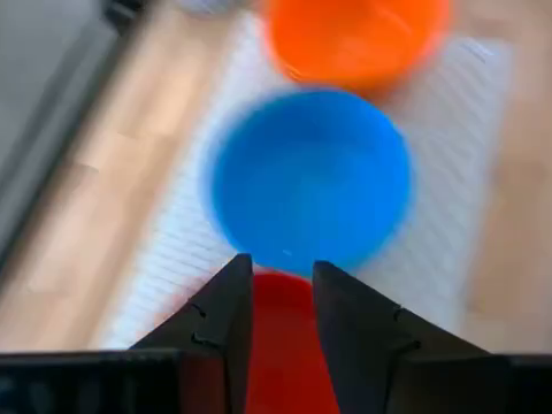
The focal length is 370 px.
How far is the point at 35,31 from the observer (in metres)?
1.903

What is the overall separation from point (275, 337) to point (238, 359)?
0.470 feet

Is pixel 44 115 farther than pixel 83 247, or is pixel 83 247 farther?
pixel 44 115

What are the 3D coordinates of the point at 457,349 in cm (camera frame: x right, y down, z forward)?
(2.9, 2.3, 6.2)

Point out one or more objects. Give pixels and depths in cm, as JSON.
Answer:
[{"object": "orange bowl", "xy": [355, 41], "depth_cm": 30.0}, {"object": "blue bowl", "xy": [312, 182], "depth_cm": 26.7}, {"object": "white perforated board", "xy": [459, 150], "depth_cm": 41.2}, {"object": "red bowl", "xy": [280, 344], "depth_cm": 21.8}]

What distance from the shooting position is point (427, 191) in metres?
0.402

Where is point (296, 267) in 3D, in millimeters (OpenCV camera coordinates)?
(12, 36, 226)

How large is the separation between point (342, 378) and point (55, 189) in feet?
1.675

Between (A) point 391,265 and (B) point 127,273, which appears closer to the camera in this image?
(A) point 391,265

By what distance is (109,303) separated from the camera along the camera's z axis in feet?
1.357

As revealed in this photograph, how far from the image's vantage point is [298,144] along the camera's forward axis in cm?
26.4

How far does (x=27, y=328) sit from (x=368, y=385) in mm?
482

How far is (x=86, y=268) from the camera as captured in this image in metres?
0.434

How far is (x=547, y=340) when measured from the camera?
33.8 centimetres

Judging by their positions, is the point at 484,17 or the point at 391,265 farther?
the point at 484,17

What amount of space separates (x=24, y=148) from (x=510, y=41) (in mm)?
1862

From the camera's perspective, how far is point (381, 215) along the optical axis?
250mm

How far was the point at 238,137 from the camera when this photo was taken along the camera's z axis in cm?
24.2
